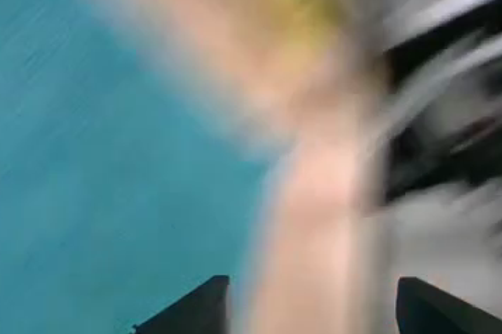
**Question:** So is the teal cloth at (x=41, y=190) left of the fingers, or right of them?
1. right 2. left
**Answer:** 2

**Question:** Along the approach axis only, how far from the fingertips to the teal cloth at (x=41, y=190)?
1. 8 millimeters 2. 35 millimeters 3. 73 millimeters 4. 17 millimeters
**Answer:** 3

